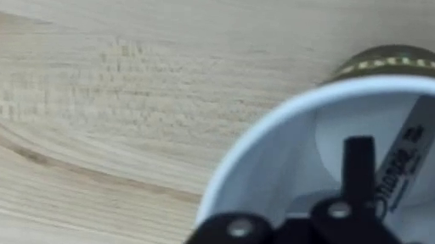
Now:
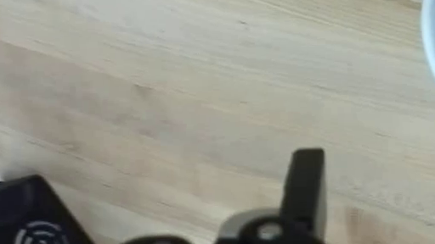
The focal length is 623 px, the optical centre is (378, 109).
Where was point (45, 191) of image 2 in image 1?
out of view
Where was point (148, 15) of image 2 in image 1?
out of view
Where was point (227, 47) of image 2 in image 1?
out of view
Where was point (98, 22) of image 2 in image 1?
out of view
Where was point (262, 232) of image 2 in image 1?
on the gripper
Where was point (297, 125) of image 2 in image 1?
out of view
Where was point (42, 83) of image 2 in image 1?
out of view
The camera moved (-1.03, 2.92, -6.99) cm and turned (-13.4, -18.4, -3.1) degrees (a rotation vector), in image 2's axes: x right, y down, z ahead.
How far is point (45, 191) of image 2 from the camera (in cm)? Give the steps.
Match in image 1: out of view, so can't triangulate
Estimated depth ≈ 52.9 cm
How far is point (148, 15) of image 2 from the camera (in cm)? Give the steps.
Match in image 1: out of view, so can't triangulate
Estimated depth ≈ 40.2 cm
